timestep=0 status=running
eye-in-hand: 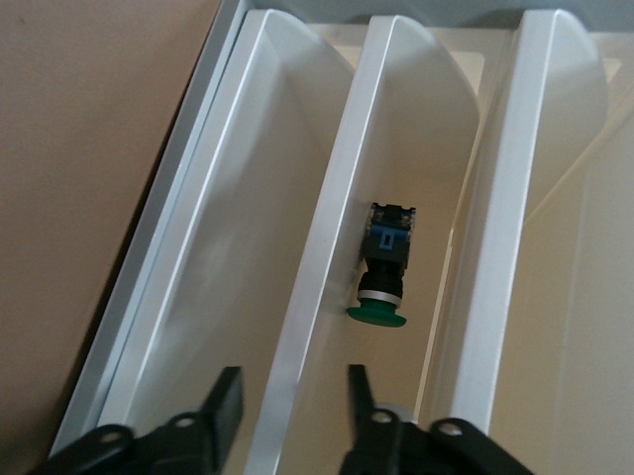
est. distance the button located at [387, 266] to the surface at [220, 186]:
12.5 centimetres.
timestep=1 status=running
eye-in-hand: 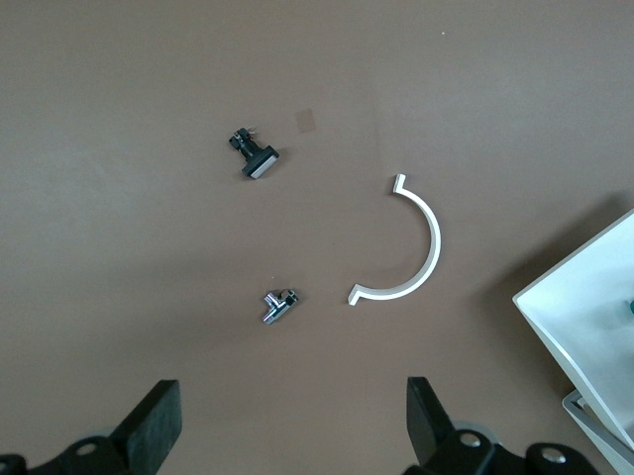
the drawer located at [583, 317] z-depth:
53.3 centimetres.
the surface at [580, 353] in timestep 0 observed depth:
21.8 centimetres.
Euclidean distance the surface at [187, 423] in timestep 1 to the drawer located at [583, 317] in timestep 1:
60.6 centimetres.
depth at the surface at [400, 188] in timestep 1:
52.6 centimetres.
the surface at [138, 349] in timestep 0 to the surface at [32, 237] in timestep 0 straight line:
5.7 centimetres.
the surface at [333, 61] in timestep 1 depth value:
51.5 centimetres.
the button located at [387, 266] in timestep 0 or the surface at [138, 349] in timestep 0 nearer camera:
The surface at [138, 349] in timestep 0.
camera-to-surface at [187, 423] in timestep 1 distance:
59.5 centimetres.
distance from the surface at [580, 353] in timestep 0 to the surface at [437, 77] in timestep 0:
17.6 centimetres.
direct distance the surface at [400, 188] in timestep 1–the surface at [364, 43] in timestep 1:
20.1 centimetres.
